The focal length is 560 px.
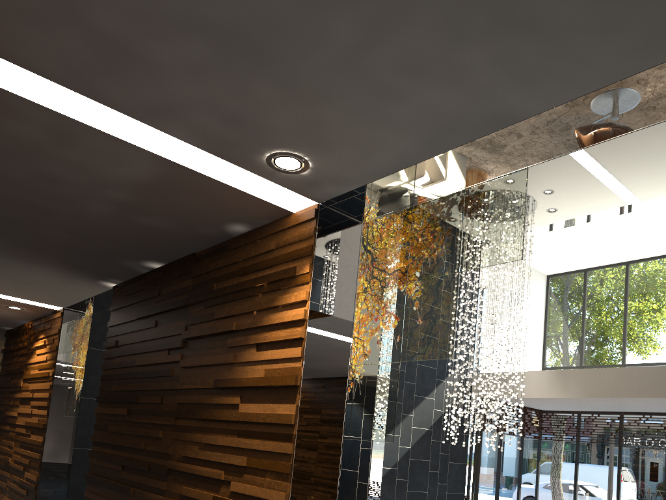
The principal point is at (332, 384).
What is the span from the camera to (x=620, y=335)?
11.6 m

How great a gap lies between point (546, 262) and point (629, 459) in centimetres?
443

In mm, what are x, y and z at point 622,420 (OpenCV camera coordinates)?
(5783, 707, 11218)

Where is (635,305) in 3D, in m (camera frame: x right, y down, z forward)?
(6.16, -1.62, 11.41)

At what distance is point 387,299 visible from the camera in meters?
4.10

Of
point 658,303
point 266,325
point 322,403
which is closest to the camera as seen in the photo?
point 322,403

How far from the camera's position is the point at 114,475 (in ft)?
14.1

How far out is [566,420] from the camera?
12158 mm

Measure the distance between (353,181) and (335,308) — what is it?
63 cm

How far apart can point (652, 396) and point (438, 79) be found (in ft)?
27.8

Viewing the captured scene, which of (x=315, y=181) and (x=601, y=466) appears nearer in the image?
(x=315, y=181)

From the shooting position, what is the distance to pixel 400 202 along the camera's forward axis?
107 inches

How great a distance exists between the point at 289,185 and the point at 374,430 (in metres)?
1.93

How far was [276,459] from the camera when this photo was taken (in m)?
2.77

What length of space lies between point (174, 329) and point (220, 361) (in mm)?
745

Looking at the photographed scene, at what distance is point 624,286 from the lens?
38.2 feet

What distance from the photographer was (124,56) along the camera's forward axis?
1.83 metres

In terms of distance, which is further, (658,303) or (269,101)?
(658,303)

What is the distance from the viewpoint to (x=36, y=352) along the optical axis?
21.8ft

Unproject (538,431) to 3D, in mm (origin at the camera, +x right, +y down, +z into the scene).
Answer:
(4546, 1025, 12386)

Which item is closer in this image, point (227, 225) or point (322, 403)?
point (322, 403)

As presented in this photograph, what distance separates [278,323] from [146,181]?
937 mm

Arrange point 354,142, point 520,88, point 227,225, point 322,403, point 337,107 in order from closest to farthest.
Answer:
point 520,88 → point 337,107 → point 354,142 → point 322,403 → point 227,225
